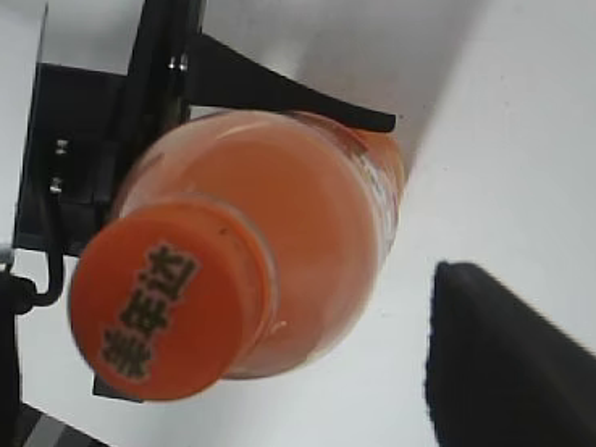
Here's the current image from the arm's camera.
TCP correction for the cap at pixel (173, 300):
left by 0.8 centimetres and up by 0.5 centimetres
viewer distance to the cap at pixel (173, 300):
11.9 centimetres
